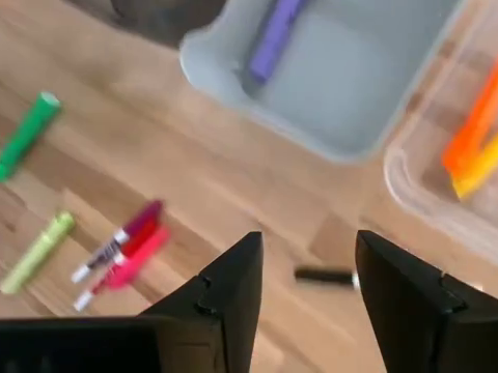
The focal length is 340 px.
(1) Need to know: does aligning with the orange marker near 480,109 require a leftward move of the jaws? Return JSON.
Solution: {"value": false}
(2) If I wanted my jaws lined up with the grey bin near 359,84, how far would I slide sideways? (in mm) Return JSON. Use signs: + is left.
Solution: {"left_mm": -48}
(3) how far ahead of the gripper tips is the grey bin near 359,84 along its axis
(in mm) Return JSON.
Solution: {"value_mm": 170}
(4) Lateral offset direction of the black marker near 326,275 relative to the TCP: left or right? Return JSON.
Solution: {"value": "right"}
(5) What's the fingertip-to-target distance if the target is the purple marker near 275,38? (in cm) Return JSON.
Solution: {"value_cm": 20.6}
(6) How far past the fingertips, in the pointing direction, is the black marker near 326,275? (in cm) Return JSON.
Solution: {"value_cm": 13.2}
